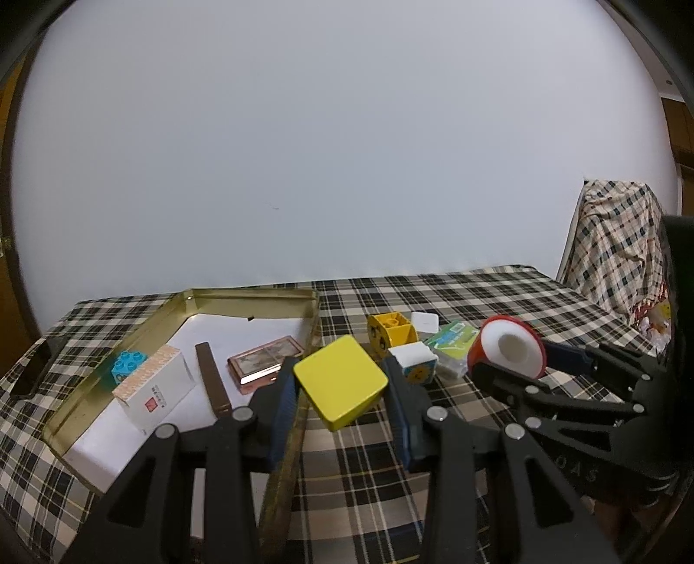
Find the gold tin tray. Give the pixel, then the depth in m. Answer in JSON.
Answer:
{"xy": [252, 296], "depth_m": 0.330}

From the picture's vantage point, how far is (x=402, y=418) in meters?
0.081

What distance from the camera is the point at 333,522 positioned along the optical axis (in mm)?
120

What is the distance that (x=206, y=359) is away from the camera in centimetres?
22.7

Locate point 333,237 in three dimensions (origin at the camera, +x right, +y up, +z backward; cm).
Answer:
(-1.1, 10.7, -47.0)

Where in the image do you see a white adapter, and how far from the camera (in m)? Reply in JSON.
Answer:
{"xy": [425, 322], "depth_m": 0.315}

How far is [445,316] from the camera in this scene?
1.225 feet

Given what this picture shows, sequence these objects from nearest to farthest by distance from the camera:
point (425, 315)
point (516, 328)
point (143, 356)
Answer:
point (516, 328), point (143, 356), point (425, 315)

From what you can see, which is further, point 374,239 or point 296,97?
point 374,239

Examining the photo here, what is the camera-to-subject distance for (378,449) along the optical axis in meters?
0.175

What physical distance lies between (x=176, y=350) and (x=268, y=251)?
0.285m

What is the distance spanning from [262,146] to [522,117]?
0.583m

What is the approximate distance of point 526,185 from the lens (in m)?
0.487

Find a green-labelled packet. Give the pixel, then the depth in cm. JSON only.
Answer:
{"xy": [453, 343], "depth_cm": 26.3}

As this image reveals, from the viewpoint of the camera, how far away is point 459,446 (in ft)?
0.204

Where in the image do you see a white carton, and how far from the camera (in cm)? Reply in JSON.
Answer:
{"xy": [156, 391], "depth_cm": 17.4}

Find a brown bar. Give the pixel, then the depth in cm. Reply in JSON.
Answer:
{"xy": [211, 384], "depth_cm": 19.8}

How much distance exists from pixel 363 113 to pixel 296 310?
13.76 inches

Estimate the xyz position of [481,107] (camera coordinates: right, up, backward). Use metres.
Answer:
(0.297, 0.396, -0.392)

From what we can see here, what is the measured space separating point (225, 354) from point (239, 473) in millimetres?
244

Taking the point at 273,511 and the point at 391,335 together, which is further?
the point at 391,335

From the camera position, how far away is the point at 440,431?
0.234ft

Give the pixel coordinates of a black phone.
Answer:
[37, 365]
